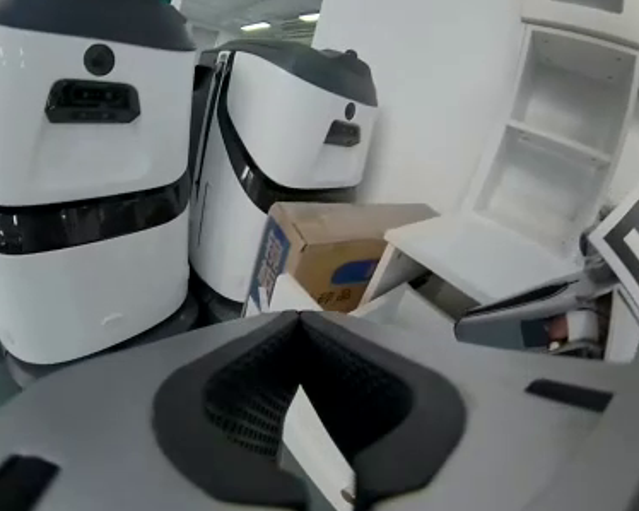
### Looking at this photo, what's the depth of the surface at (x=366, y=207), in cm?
Roughly 68.7 centimeters.

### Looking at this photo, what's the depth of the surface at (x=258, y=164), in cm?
Roughly 64.6 centimeters.

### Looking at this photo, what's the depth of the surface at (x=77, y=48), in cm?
Roughly 21.1 centimeters.

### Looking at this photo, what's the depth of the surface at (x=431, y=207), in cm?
Roughly 89.5 centimeters.

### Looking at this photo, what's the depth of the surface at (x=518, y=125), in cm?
Roughly 47.0 centimeters.

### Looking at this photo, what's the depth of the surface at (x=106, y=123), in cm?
Roughly 33.1 centimeters.

